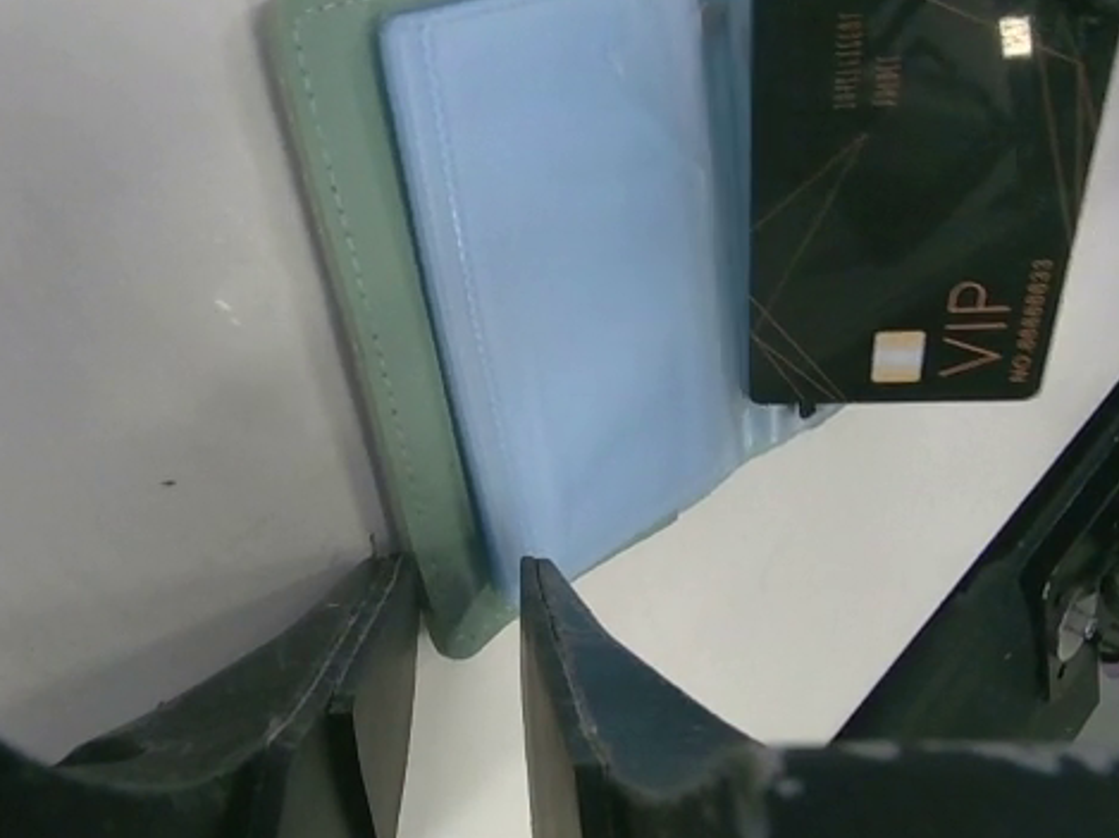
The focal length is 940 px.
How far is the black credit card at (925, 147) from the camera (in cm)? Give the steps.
Physical size ≈ 5.5 cm
Opposite edges: (749, 146), (1090, 148)
Size in the image = √((1090 − 749)² + (148 − 146)²) = 341 px
Depth = focal length × physical size ÷ size in the image = 940 × 5.5 ÷ 341 = 15.2 cm
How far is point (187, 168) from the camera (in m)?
0.115
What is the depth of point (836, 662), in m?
0.249
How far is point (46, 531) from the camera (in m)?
0.116
